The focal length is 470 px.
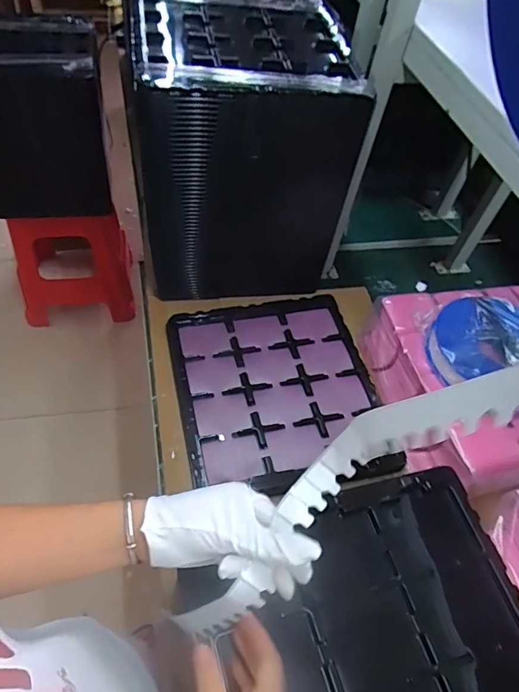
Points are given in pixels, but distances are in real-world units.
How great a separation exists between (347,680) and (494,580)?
0.189 m

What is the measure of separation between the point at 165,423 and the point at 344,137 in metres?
0.534

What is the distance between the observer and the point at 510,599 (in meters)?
0.484

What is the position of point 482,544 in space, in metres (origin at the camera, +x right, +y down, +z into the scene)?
(0.245, 0.220, 0.517)

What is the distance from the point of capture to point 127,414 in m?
1.542

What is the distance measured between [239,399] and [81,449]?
0.973 metres

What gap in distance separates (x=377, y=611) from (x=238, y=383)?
1.400ft

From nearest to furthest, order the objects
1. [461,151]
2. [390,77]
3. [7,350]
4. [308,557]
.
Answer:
1. [308,557]
2. [390,77]
3. [461,151]
4. [7,350]

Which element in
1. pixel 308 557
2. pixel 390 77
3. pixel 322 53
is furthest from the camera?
pixel 322 53

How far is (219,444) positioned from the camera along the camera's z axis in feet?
2.413

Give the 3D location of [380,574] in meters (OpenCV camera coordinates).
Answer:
(0.127, 0.243, 0.488)

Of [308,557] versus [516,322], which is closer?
[308,557]

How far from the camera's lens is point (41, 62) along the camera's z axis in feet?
3.692

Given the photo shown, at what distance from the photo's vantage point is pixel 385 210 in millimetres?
1213

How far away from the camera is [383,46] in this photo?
2.268 ft

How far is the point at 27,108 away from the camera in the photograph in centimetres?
115.0

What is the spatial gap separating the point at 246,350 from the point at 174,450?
0.732 feet

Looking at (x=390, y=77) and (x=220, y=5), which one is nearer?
(x=390, y=77)

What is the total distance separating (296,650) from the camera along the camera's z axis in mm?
440

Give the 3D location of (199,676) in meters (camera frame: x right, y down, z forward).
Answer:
(-0.046, 0.254, 0.341)

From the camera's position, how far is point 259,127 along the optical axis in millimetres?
708

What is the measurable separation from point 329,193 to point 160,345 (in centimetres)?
39.9
